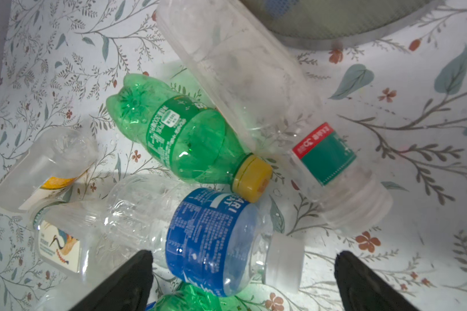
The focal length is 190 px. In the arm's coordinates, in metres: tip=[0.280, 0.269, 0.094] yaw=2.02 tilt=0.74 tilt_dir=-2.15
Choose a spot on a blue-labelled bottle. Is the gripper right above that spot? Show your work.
Blue-labelled bottle: at (210, 241)
Where the gripper would land: (264, 243)
Offset right in the picture ≈ -0.028 m
Offset up in the picture ≈ 0.002 m
Picture right, in the arm's axes = (cos(yaw), sin(yaw)) = (cos(2.02), sin(2.02)) = (-0.434, 0.901)
Picture up, in the arm's axes = (-sin(yaw), cos(yaw)) = (-0.901, -0.434)
Move = offset right * picture right + offset up * picture up = -0.028 * (-0.434, 0.901) + 0.002 * (-0.901, -0.434) = (0.010, -0.026) m
New position = tip + move = (0.280, 0.269) + (0.010, -0.026) = (0.290, 0.243) m
Distance to move = sqrt(0.010^2 + (-0.026)^2) = 0.028 m
Lined up (within 0.02 m)? 0.028 >= 0.02, so no
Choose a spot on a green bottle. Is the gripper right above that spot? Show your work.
Green bottle: at (187, 140)
Where the gripper would land: (264, 243)
Offset right in the picture ≈ -0.050 m
Offset up in the picture ≈ 0.064 m
Picture right, in the arm's axes = (cos(yaw), sin(yaw)) = (cos(2.02), sin(2.02)) = (-0.434, 0.901)
Picture up, in the arm's axes = (-sin(yaw), cos(yaw)) = (-0.901, -0.434)
Move = offset right * picture right + offset up * picture up = -0.050 * (-0.434, 0.901) + 0.064 * (-0.901, -0.434) = (-0.036, -0.073) m
New position = tip + move = (0.280, 0.269) + (-0.036, -0.073) = (0.244, 0.196) m
Distance to move = sqrt((-0.036)^2 + (-0.073)^2) = 0.081 m
Lined up (within 0.02 m)? 0.081 >= 0.02, so no
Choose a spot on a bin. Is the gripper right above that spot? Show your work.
Bin: at (328, 16)
Where the gripper would land: (264, 243)
Offset right in the picture ≈ 0.046 m
Offset up in the picture ≈ 0.139 m
Picture right, in the arm's axes = (cos(yaw), sin(yaw)) = (cos(2.02), sin(2.02)) = (-0.434, 0.901)
Picture up, in the arm's axes = (-sin(yaw), cos(yaw)) = (-0.901, -0.434)
Move = offset right * picture right + offset up * picture up = 0.046 * (-0.434, 0.901) + 0.139 * (-0.901, -0.434) = (-0.145, -0.019) m
New position = tip + move = (0.280, 0.269) + (-0.145, -0.019) = (0.135, 0.250) m
Distance to move = sqrt((-0.145)^2 + (-0.019)^2) = 0.146 m
Lined up (within 0.02 m)? 0.146 >= 0.02, so no
